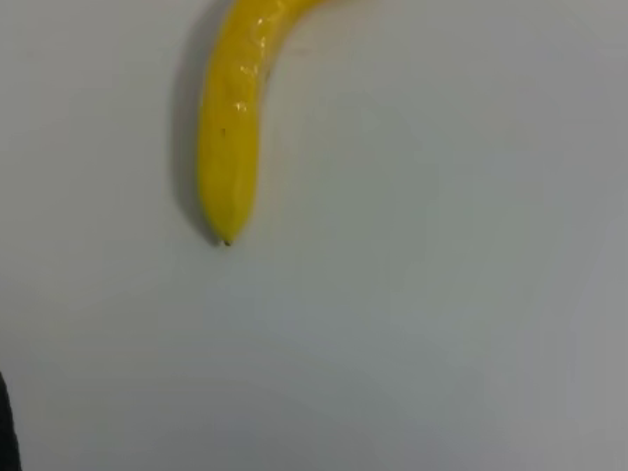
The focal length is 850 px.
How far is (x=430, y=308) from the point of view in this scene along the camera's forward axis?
0.423m

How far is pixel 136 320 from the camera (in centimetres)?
41.7

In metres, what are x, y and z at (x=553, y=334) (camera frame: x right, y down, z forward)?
(0.118, 0.049, 0.421)

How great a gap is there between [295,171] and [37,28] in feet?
0.518

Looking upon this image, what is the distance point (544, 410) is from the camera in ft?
1.346

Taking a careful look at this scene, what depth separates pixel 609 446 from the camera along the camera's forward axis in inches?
16.01

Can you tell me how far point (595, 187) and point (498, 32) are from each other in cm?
10.2

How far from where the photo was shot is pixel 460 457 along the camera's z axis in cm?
40.3

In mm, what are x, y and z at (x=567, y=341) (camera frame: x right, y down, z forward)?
(125, 53, 420)

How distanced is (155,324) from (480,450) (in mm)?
166

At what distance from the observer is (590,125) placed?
45.5 cm

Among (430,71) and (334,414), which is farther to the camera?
(430,71)

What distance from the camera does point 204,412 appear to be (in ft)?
1.331

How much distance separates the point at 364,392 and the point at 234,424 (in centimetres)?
6.3

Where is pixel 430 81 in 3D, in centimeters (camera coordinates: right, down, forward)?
(6.3, -8.3, 45.9)

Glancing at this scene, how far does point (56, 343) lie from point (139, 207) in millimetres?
76

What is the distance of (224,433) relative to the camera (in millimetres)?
403

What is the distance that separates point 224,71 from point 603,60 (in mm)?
208

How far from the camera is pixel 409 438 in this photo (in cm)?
40.5

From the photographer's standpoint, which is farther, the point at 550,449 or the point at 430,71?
the point at 430,71
